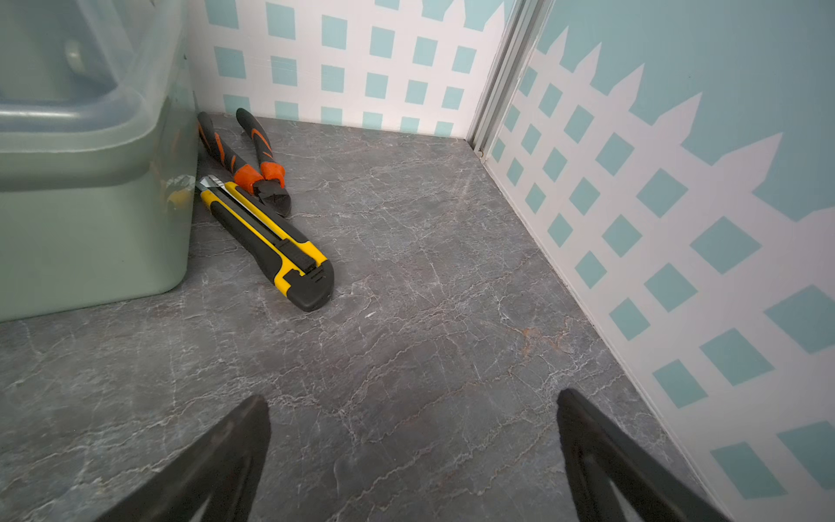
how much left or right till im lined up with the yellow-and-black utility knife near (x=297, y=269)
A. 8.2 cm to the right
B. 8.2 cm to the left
B. 8.2 cm to the left
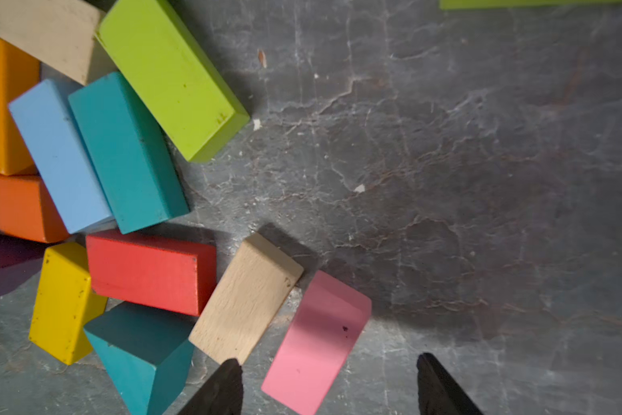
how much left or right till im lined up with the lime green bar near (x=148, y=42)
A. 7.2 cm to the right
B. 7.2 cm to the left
B. 7.2 cm to the left
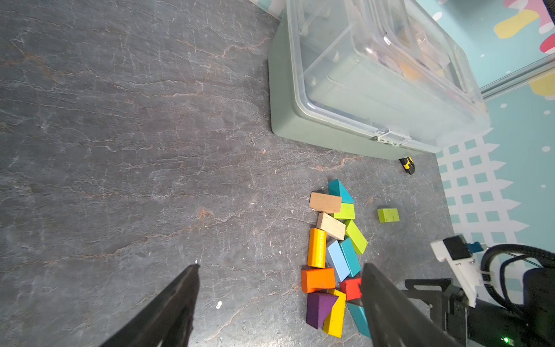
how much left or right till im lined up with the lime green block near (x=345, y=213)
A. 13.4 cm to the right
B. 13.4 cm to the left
A. 13.4 cm to the right
